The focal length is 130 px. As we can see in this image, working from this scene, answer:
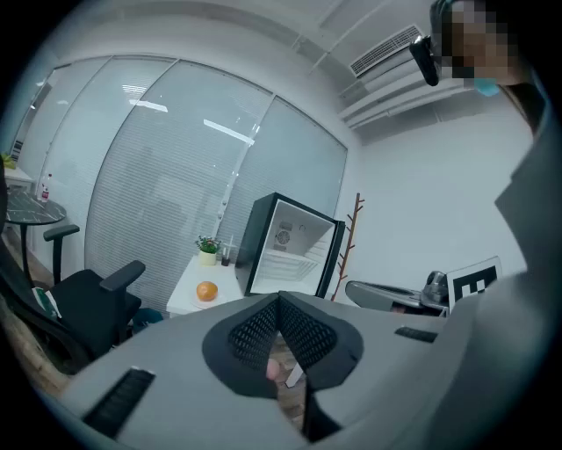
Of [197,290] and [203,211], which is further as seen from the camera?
[203,211]

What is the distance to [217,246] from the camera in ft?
2.701

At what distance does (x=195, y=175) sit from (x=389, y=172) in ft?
6.015

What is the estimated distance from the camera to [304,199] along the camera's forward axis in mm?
1220

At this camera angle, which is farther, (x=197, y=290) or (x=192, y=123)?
(x=192, y=123)

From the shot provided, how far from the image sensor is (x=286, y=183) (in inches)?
44.43

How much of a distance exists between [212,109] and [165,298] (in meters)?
1.542

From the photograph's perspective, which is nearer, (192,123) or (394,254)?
(192,123)

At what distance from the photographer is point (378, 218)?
1.125 m

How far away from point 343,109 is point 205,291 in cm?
240.8

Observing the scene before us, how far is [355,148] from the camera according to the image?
4.956ft

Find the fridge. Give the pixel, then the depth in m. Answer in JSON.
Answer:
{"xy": [289, 246], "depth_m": 0.835}

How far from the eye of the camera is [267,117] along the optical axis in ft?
3.285

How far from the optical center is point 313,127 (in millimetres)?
1226

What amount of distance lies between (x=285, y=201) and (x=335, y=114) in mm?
1677

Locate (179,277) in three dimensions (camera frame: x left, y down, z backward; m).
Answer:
(0.748, 0.385, -0.808)

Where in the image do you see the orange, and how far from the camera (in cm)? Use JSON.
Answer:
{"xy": [206, 291], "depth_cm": 40.1}

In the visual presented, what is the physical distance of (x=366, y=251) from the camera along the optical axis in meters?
1.122

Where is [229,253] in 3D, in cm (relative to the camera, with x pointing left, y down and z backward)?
(35.5, 19.6, -88.4)
